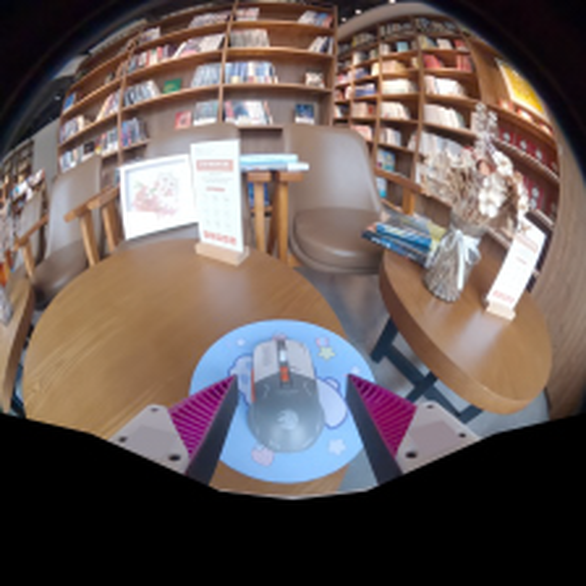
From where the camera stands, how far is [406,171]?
224.1 cm

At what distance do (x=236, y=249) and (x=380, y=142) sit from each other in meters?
2.881

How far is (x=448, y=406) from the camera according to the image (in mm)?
595

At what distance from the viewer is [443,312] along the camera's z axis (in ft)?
1.109

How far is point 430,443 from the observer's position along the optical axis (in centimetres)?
6.3

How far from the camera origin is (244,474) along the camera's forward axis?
0.150m

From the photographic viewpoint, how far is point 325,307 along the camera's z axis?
32.9cm

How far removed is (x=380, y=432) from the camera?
82 millimetres

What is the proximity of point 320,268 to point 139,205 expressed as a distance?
2.240 ft

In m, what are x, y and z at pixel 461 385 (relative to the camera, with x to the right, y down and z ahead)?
(0.251, 0.140, 0.248)

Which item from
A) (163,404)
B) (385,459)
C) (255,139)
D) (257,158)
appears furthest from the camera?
(255,139)

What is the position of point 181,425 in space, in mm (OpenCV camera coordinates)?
(-53, 63, 85)

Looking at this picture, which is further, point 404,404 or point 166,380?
point 166,380

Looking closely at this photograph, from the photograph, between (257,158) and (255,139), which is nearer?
(257,158)

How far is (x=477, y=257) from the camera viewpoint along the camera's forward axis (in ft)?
0.946

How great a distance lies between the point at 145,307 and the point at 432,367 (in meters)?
0.452

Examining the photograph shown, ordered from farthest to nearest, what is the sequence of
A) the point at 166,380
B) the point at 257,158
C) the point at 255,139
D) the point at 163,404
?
the point at 255,139
the point at 257,158
the point at 166,380
the point at 163,404

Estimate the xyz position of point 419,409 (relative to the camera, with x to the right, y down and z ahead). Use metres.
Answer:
(0.065, 0.060, 0.093)

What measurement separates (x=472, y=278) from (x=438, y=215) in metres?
1.969

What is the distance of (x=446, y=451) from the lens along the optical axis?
54 mm

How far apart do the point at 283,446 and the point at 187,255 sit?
1.254ft

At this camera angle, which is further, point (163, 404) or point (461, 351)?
point (461, 351)

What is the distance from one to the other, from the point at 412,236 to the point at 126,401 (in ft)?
1.973
